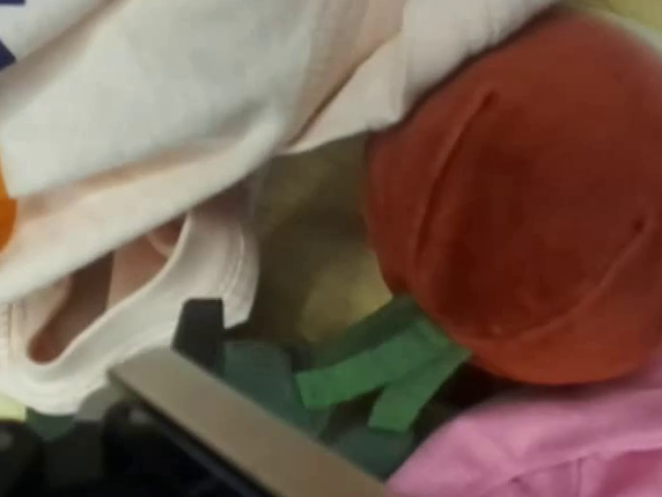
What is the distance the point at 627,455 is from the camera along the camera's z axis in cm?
21.7

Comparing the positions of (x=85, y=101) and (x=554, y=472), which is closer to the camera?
(x=85, y=101)

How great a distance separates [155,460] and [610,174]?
0.316 ft

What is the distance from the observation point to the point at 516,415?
0.209 meters

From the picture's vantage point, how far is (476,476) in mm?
215

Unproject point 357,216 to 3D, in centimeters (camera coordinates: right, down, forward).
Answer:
(0.7, -0.9, 22.4)

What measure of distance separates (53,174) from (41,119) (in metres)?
0.012

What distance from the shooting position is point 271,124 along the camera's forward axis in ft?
0.563

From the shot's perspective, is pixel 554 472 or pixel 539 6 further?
pixel 554 472

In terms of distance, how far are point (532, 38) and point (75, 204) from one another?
3.92 inches

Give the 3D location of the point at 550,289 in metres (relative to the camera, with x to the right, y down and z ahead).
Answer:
(0.041, 0.007, 0.162)

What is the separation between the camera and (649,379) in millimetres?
199

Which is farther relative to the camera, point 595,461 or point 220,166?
point 595,461

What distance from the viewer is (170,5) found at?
16.4cm

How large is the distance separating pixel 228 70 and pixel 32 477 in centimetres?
9.3

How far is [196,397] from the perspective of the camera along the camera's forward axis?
0.109 m

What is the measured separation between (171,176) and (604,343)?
9.3 centimetres

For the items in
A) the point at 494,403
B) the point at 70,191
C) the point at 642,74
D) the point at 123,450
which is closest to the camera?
the point at 123,450

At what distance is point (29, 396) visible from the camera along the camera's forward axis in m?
0.200

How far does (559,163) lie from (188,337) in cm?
7.4

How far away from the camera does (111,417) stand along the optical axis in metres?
0.112

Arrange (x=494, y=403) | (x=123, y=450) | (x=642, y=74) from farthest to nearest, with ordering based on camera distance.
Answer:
(x=494, y=403)
(x=642, y=74)
(x=123, y=450)

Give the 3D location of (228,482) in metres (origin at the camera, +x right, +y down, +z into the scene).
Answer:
(-0.011, 0.025, 0.092)
